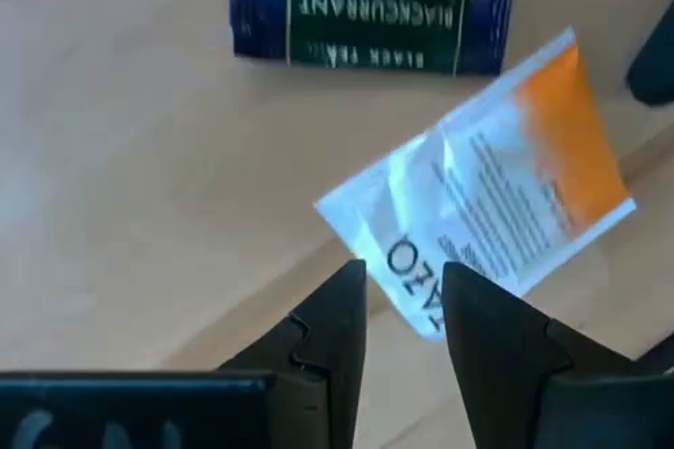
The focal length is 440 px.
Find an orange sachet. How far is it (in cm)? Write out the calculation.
Location: (505, 192)
Endpoints: (375, 278), (600, 124)
Size in pixels = sqrt((600 - 375)^2 + (278 - 124)^2) = 273 px
Physical size: about 7.8 cm
Distance = focal length * physical size / size in pixels = 440 * 7.8 / 273 = 12.6 cm
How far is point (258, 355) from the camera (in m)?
0.06
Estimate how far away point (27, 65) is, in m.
0.08
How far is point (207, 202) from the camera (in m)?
0.10
